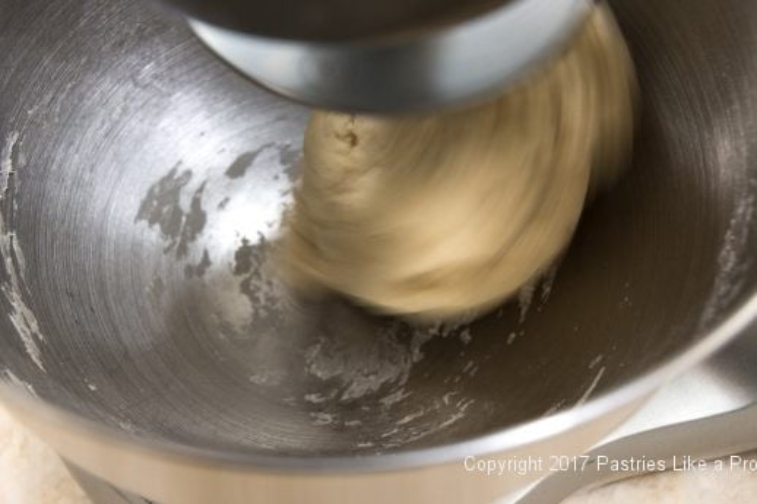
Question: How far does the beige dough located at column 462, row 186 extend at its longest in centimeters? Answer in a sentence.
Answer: It's about 12.5 cm long.

